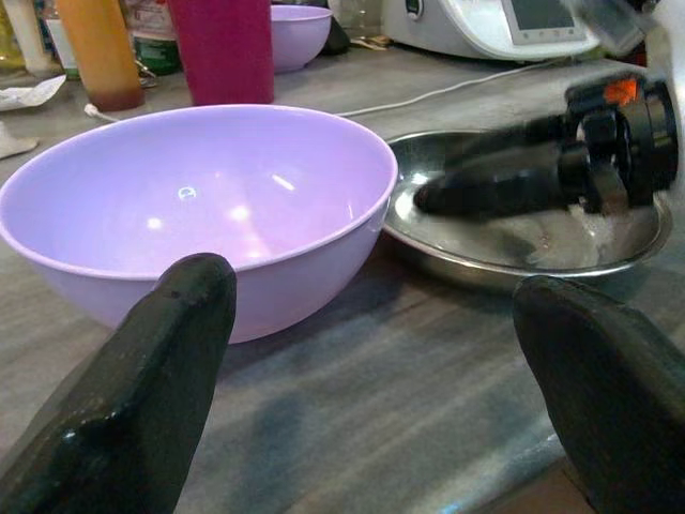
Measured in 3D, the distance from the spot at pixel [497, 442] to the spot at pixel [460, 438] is 0.5 in.
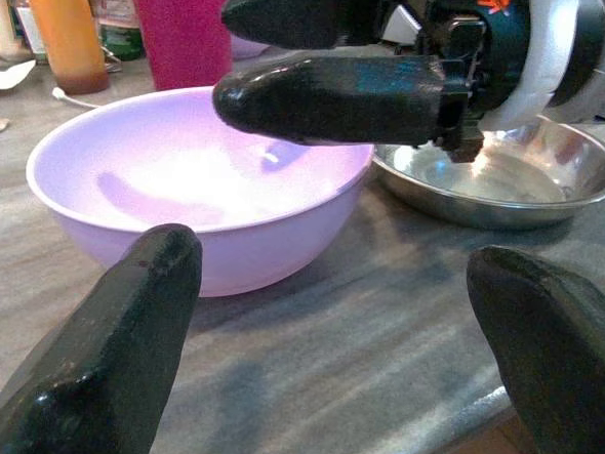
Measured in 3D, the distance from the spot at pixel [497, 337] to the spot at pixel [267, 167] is 6.8 in.
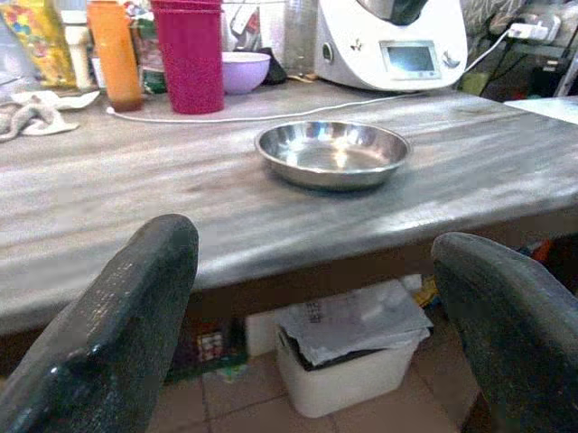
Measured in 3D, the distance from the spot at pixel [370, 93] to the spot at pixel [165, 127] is 16.1 in.
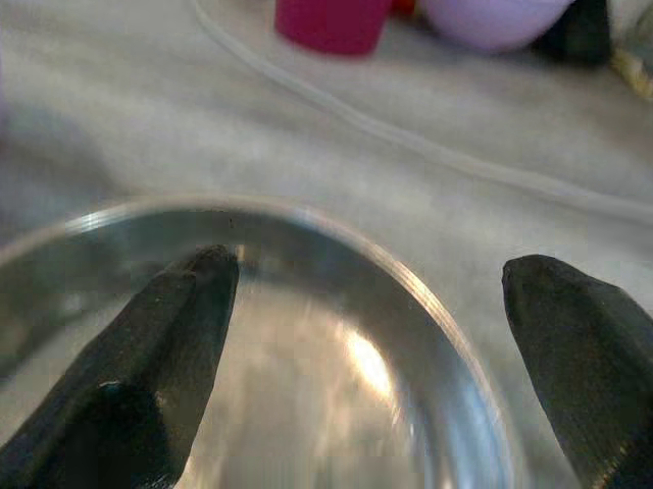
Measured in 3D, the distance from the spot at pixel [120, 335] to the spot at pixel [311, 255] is 4.3 in.
